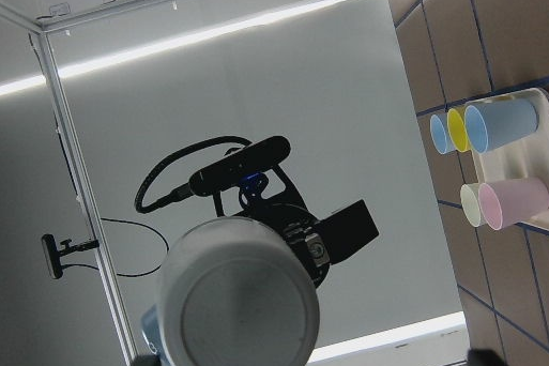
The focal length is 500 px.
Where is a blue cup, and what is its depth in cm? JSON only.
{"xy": [498, 123], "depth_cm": 73.3}
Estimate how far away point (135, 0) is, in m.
1.346
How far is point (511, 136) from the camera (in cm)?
74.3
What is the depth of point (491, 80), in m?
0.858
